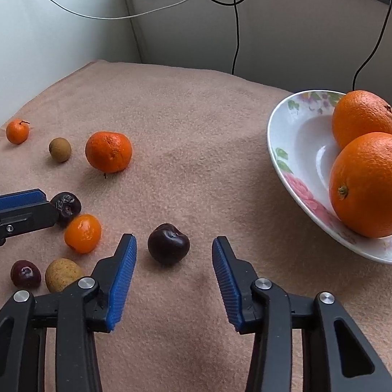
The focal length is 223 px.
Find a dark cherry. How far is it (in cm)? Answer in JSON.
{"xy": [168, 243], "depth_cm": 12.7}
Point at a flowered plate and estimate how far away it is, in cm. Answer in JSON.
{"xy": [296, 159], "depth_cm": 14.8}
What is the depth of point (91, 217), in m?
0.148
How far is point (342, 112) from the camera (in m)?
0.133
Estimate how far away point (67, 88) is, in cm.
33.7
